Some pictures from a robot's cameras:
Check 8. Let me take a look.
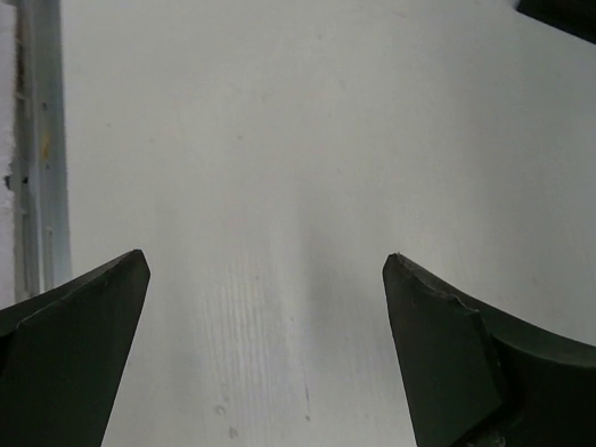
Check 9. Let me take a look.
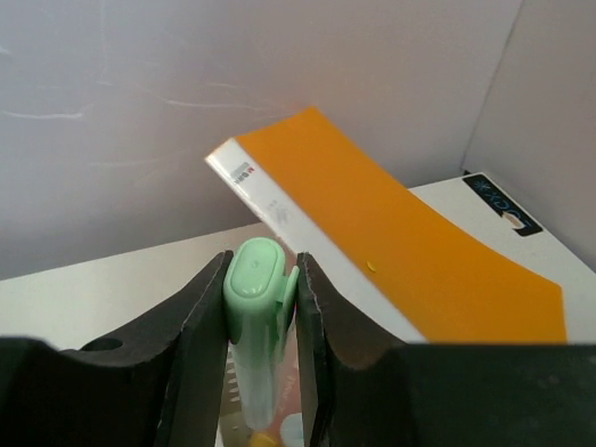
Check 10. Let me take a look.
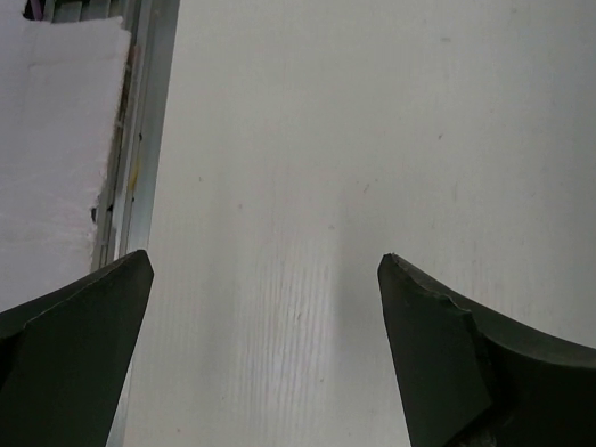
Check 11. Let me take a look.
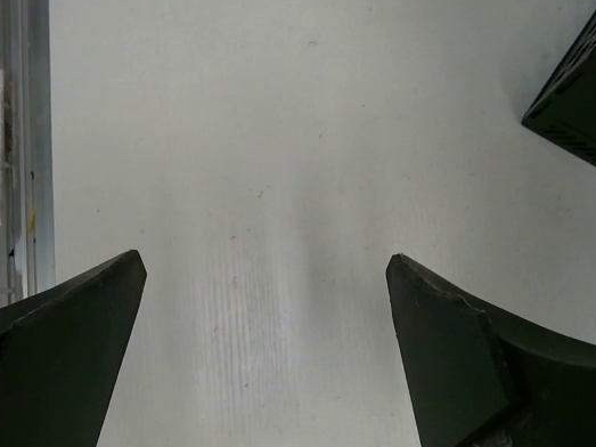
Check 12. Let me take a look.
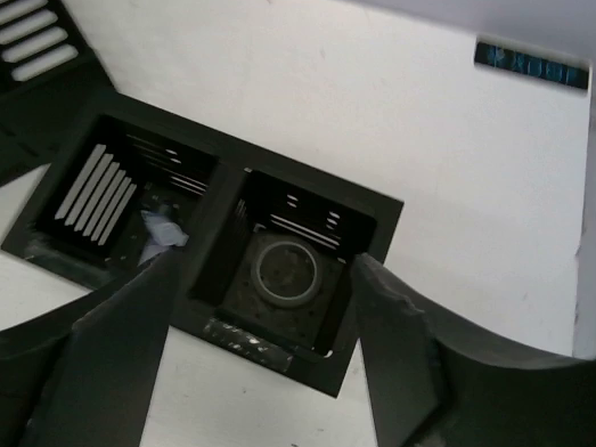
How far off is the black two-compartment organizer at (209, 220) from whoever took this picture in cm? 23.2
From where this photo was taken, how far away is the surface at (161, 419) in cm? 32.2
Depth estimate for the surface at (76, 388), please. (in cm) 7.8
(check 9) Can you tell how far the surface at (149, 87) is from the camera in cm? 38.0
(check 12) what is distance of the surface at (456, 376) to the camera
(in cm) 6.6
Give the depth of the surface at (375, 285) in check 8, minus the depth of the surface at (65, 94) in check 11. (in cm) -5.4
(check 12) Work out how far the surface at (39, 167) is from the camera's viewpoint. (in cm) 37.3
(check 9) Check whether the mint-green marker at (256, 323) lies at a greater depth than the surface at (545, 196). No
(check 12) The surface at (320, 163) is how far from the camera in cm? 39.0
